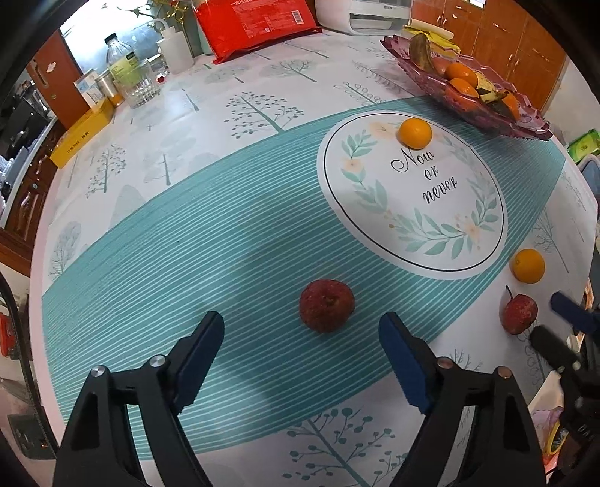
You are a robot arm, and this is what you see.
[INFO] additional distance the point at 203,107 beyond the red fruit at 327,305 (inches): 5
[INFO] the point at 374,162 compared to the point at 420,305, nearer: point at 420,305
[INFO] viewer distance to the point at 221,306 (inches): 6
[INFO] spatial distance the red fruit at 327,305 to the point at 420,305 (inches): 3
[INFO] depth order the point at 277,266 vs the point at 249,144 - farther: point at 249,144
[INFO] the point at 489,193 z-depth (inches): 7
